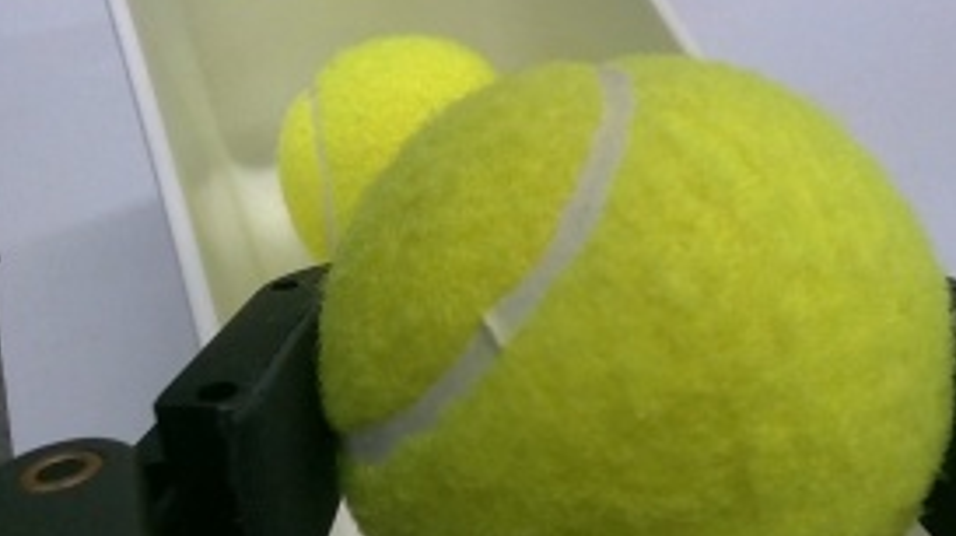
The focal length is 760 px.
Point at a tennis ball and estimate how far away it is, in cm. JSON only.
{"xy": [390, 78], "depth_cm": 17.4}
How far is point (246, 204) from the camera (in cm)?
22.4
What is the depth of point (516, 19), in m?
0.204
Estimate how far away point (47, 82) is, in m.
0.251
